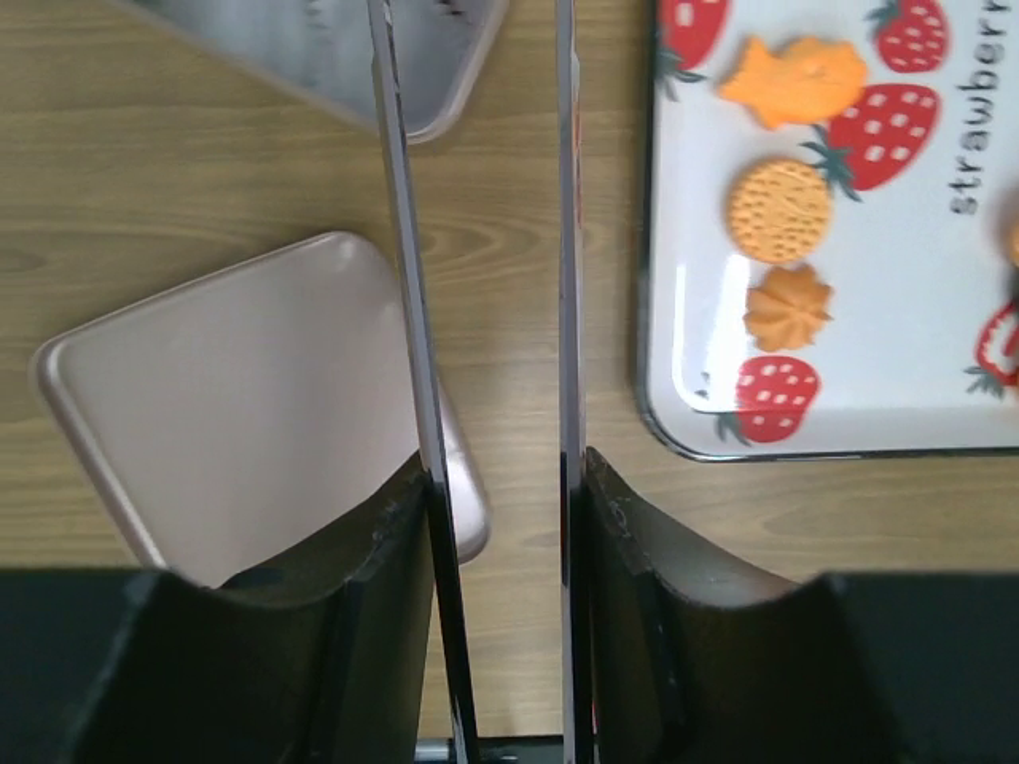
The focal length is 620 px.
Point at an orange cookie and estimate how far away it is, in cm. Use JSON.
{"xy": [780, 202], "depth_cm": 28.9}
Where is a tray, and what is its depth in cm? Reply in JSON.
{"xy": [911, 366], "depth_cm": 32.4}
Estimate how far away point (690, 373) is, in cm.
32.0
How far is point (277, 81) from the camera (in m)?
0.280
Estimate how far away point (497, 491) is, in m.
0.338
